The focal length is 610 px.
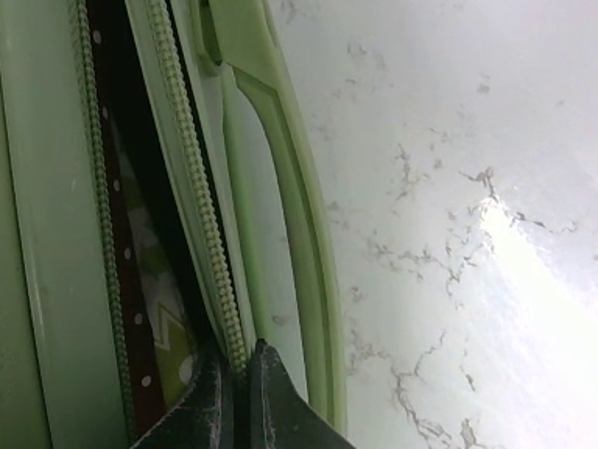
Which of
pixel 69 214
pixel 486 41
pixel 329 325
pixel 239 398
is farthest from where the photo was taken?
pixel 486 41

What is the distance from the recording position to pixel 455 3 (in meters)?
0.219

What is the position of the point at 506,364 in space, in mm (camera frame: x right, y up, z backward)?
(77, -52, -229)

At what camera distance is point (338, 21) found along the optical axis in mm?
228

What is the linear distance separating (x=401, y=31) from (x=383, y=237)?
74 millimetres

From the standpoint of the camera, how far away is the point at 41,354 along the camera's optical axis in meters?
0.127

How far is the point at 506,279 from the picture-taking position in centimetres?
22.6

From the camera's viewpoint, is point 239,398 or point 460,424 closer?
point 239,398

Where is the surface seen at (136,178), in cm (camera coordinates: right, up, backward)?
(-4.0, 1.1, -14.7)

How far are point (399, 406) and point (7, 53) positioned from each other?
0.185 metres

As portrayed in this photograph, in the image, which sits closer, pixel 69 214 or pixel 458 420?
pixel 69 214

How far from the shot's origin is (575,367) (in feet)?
0.733

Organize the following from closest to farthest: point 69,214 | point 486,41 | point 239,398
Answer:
point 239,398 < point 69,214 < point 486,41

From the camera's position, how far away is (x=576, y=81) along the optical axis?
21.4 centimetres

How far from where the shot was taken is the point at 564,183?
0.218 m

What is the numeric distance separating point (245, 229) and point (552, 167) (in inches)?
4.45

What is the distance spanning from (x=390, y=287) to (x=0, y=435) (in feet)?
0.496

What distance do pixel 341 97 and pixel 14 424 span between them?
0.160m

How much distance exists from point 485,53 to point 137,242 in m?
0.141

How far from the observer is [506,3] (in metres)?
0.216

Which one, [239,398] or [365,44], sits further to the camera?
[365,44]

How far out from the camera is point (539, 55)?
0.707 feet

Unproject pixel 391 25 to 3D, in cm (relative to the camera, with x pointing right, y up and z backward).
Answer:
(3.2, 7.0, -22.5)
